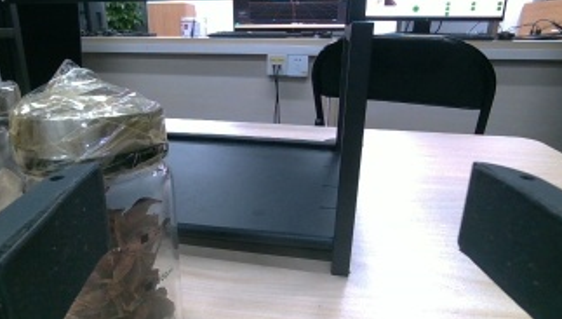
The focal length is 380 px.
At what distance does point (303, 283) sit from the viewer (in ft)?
0.81

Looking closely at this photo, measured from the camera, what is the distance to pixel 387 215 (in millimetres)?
346

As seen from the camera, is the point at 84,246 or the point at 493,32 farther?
the point at 493,32

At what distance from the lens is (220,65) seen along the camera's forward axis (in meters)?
1.77

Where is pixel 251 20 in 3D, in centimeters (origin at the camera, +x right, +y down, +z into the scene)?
(-16.3, -75.3, 203.2)

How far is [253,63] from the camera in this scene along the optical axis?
1753mm

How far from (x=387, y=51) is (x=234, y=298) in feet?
3.11

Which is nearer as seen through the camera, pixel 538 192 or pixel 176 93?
pixel 538 192

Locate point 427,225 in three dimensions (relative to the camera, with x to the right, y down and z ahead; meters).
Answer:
(0.121, 0.055, 0.329)

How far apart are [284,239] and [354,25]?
145mm

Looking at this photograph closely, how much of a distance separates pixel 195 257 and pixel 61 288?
0.20 m

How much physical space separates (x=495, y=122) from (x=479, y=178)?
1811mm

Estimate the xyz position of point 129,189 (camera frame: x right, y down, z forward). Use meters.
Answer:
(-0.062, 0.012, 0.150)

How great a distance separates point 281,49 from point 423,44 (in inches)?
32.65

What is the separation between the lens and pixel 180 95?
6.040 ft

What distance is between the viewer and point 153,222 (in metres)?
0.16

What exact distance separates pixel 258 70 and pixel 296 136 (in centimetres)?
127.6

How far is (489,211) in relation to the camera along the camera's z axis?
9.0 centimetres

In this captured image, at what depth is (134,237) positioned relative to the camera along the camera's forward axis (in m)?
0.16

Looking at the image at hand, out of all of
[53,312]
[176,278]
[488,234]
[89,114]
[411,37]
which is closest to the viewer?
[53,312]

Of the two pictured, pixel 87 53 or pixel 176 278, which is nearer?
pixel 176 278

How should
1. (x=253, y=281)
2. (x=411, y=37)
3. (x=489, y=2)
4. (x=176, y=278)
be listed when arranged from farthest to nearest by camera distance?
(x=489, y=2), (x=411, y=37), (x=253, y=281), (x=176, y=278)

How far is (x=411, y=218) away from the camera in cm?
34.0
